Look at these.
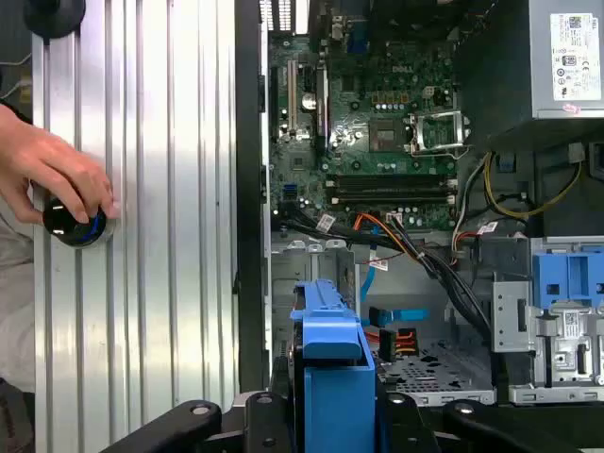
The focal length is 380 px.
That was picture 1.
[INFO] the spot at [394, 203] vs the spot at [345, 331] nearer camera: the spot at [345, 331]
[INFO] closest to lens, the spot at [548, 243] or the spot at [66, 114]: the spot at [548, 243]
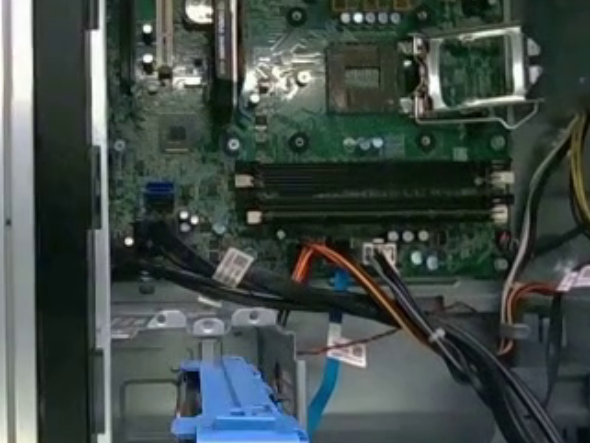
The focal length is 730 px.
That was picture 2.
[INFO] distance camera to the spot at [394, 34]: 45.2 cm
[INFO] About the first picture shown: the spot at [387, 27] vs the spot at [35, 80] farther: the spot at [35, 80]
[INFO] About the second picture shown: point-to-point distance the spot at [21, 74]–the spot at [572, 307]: 33.8 cm
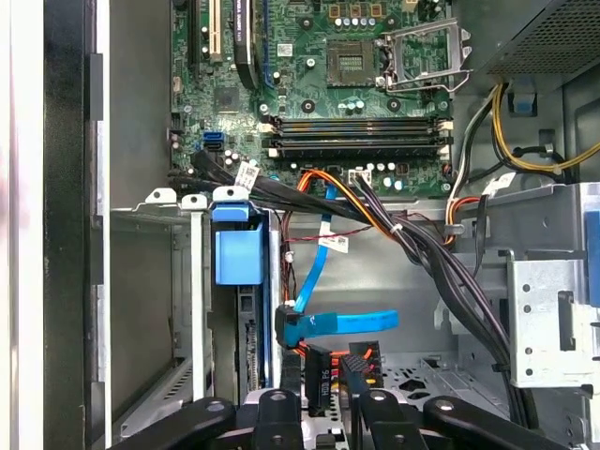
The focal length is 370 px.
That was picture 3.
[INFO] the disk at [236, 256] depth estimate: 18.1 cm
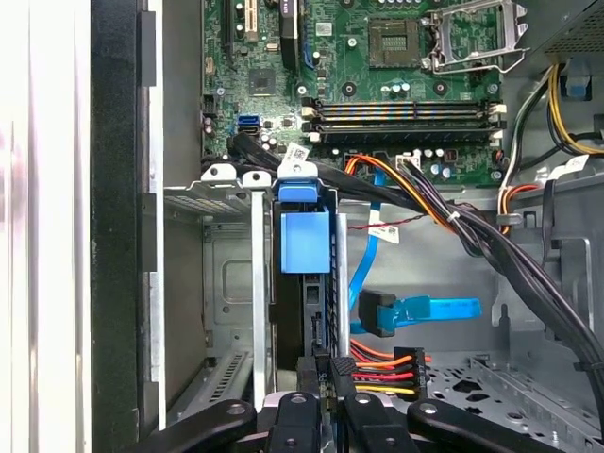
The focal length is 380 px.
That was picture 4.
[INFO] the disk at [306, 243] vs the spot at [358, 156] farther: the spot at [358, 156]
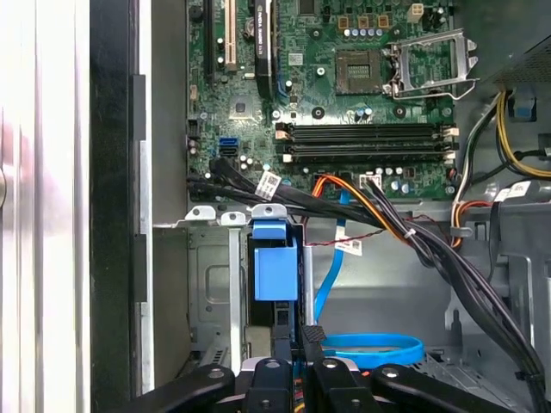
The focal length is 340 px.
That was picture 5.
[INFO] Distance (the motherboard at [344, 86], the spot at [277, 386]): 27.9 cm
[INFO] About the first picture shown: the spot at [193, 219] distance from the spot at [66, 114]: 21.3 cm
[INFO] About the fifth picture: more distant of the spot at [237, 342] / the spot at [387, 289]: the spot at [387, 289]
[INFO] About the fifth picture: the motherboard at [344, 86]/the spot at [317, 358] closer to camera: the spot at [317, 358]
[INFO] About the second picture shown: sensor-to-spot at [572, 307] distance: 38.6 cm
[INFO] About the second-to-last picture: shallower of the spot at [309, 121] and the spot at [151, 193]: the spot at [151, 193]
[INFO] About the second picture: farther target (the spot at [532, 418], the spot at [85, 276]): the spot at [532, 418]
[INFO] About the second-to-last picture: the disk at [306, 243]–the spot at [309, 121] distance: 16.6 cm
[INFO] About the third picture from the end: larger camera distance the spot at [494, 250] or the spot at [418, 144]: the spot at [418, 144]
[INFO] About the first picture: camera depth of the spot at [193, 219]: 48.1 cm
